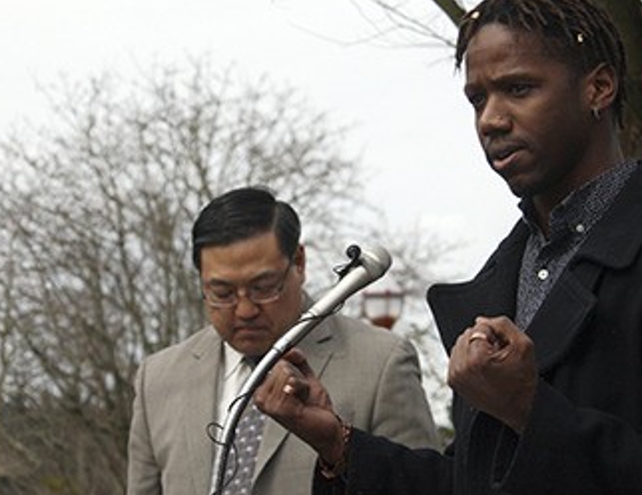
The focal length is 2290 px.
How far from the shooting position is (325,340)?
203 inches

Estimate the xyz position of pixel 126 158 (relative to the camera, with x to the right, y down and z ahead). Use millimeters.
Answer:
(-2485, -1135, 29233)

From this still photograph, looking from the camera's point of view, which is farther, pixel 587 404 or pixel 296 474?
pixel 296 474

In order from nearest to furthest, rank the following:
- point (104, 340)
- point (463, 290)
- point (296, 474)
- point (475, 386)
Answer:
point (475, 386) → point (463, 290) → point (296, 474) → point (104, 340)

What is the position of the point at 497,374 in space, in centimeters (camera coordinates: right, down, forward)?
(21, 15, 275)

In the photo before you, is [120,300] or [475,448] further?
[120,300]

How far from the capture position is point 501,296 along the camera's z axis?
3272 mm

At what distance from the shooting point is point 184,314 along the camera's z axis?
94.1ft

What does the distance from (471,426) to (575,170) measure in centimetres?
38

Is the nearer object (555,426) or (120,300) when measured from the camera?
(555,426)

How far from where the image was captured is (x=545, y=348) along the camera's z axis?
3042mm

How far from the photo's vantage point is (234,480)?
16.4ft

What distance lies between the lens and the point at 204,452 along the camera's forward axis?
5.07 m

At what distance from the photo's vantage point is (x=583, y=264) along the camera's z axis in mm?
3078

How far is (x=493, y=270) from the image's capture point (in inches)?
130

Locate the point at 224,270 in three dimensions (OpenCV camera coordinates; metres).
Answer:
(-0.21, 0.05, 5.00)

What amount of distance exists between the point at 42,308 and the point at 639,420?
26.7 metres

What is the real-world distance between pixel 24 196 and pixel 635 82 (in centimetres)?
2341

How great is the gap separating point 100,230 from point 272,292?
2441 cm

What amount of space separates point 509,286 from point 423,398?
6.25 feet

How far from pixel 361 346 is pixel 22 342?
2508 centimetres

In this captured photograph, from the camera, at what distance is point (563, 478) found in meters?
2.81

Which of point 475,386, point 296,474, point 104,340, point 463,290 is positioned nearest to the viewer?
point 475,386
